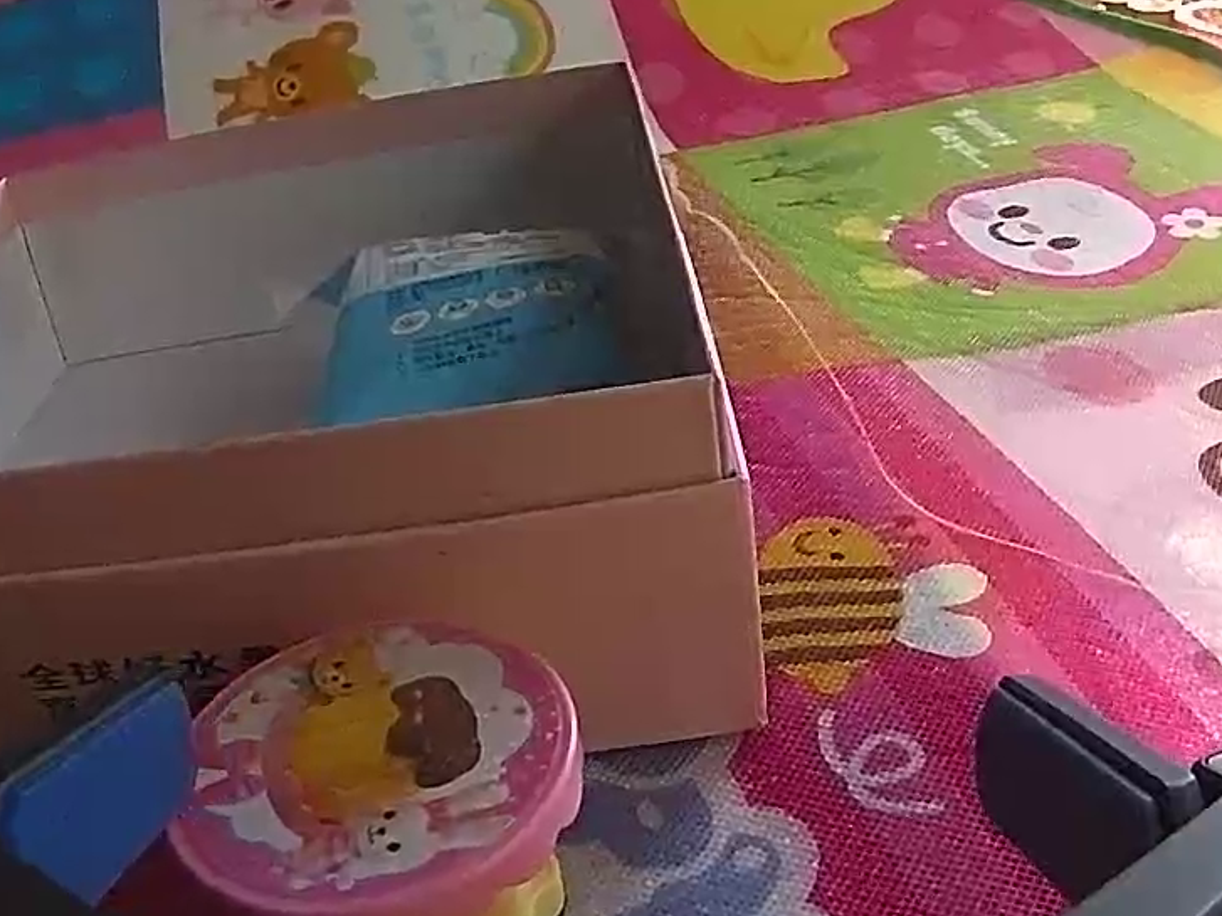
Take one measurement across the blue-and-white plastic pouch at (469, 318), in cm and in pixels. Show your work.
Real size ≈ 6.2 cm
Edge pixels: (331, 339), (614, 298)
Size in the image = √((614 − 331)² + (339 − 298)²) = 286 px
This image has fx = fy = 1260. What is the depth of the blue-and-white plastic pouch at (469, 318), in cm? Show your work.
Distance = focal length × real size ÷ size in the image = 1260 × 6.2 ÷ 286 = 27.3 cm
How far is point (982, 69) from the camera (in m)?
0.520
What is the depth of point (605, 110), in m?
0.347
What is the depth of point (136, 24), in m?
0.537
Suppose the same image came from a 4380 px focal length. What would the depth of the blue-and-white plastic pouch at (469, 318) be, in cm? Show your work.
Distance = focal length × real size ÷ size in the image = 4380 × 6.2 ÷ 286 = 95.0 cm
